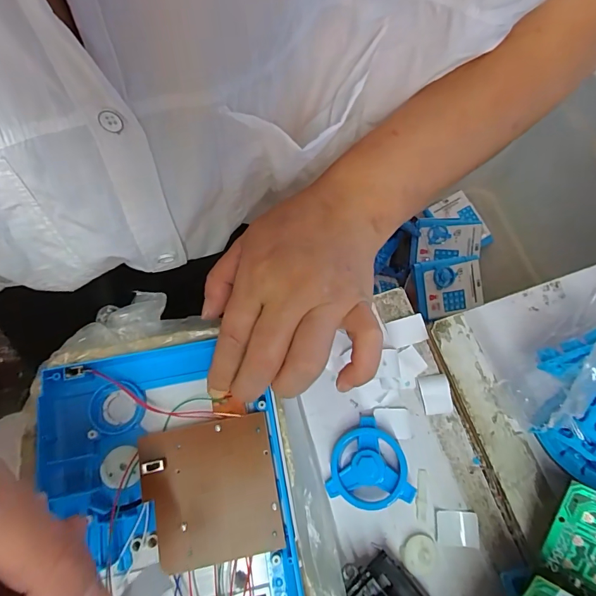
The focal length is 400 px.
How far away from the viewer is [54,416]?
0.768 feet

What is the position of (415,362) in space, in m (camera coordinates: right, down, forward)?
(0.086, 0.047, 0.293)

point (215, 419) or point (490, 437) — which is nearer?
point (215, 419)

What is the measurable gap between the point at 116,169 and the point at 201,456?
0.164m

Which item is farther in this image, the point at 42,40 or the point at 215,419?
the point at 215,419

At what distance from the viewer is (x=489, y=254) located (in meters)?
1.128

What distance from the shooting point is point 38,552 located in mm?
133

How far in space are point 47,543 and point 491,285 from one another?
1173mm

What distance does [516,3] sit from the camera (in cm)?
21.3

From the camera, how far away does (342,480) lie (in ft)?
0.849

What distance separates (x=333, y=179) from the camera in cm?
25.0

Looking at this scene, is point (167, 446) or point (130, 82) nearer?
point (130, 82)

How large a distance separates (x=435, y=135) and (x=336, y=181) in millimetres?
64

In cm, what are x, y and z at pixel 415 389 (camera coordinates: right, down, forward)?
(8.4, 6.6, 28.8)

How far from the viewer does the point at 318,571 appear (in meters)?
0.223

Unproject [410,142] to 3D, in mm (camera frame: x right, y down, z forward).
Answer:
(67, -93, 240)

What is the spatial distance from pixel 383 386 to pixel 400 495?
0.229 ft

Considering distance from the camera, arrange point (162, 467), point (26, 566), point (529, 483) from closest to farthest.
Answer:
point (26, 566) < point (162, 467) < point (529, 483)

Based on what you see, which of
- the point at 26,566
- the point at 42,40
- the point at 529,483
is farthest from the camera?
the point at 529,483

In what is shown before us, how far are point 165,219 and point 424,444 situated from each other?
8.83 inches

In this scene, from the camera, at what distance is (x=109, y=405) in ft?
0.814

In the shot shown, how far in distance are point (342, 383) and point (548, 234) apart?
1043 millimetres

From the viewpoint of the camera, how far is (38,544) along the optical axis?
134 mm
